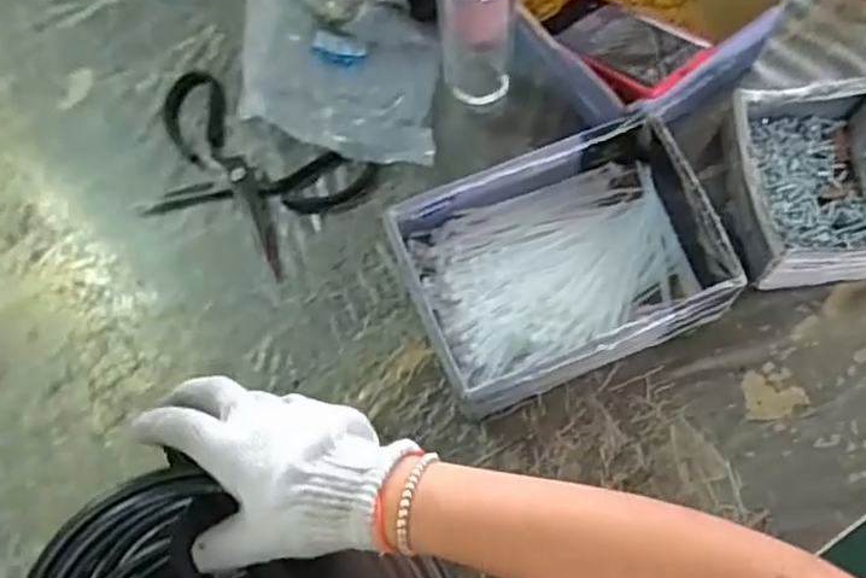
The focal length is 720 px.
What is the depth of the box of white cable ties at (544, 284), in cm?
62.1
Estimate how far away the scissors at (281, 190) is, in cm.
67.6
